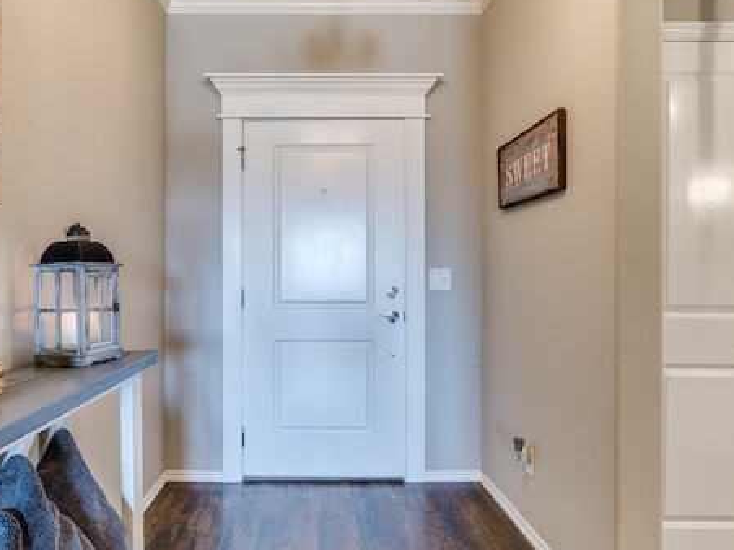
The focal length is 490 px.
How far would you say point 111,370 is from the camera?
3.83 feet

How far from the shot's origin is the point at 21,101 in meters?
1.25

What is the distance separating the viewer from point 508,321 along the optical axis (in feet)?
7.88

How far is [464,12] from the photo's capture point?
277cm

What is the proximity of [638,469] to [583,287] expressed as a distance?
58cm

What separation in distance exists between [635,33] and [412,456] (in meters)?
2.10

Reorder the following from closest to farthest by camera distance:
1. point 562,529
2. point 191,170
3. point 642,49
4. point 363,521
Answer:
point 642,49
point 562,529
point 363,521
point 191,170

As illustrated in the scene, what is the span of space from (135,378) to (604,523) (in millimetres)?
1505

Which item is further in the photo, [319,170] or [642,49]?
[319,170]

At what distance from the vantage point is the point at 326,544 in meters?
1.99

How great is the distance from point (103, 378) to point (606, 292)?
4.80 ft

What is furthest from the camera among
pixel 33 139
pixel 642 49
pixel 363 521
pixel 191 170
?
pixel 191 170

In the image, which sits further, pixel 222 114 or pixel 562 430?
pixel 222 114

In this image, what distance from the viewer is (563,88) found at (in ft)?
6.18

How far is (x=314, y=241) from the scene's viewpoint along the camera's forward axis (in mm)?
2631

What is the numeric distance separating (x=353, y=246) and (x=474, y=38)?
132cm

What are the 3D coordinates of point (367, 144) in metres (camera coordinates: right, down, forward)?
(-0.01, -0.70, 2.67)

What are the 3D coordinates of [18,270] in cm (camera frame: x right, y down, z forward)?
(-95, -1, 123)

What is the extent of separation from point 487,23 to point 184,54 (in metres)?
1.64

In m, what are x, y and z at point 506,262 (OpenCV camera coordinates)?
(0.66, -0.05, 2.43)

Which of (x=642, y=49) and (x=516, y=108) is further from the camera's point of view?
(x=516, y=108)

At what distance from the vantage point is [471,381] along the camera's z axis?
274 centimetres

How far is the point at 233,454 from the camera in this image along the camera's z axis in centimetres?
256
